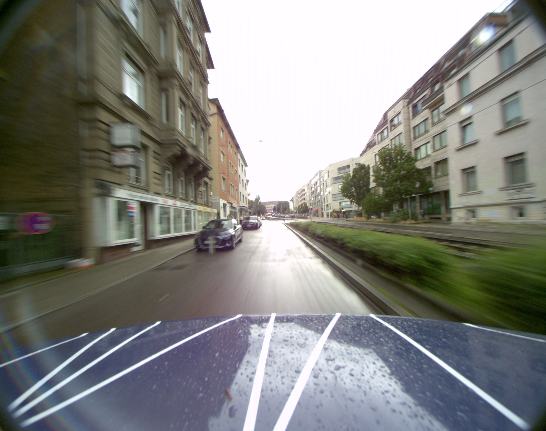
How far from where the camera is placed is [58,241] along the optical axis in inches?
247

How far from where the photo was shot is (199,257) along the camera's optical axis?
8.07 m

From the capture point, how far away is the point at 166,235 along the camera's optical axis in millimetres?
10278

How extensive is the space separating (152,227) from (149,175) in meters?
2.47

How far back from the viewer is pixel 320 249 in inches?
340

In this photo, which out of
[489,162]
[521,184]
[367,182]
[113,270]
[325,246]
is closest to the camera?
[113,270]

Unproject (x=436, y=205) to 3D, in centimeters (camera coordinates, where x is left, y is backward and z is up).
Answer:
(-2116, -2496, 156)

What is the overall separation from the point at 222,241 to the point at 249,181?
189 feet

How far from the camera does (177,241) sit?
36.6 ft

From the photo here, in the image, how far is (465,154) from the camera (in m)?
16.9

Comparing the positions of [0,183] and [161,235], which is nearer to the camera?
[0,183]

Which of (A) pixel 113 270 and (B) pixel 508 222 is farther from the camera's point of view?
(B) pixel 508 222

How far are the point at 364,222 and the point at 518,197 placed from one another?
1947 centimetres

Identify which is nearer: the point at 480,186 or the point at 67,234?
the point at 67,234

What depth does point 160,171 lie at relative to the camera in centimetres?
982

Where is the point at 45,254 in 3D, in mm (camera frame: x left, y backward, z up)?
(6834, -5728, -1115)

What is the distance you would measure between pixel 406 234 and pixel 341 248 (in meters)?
10.4

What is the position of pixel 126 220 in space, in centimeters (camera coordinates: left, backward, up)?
(581, -754, -13)

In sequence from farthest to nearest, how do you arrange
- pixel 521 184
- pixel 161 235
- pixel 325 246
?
1. pixel 521 184
2. pixel 161 235
3. pixel 325 246

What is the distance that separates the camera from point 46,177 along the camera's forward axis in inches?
251

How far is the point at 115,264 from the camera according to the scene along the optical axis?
683cm

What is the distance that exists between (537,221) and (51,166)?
25.4 meters

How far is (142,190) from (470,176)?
2498 cm
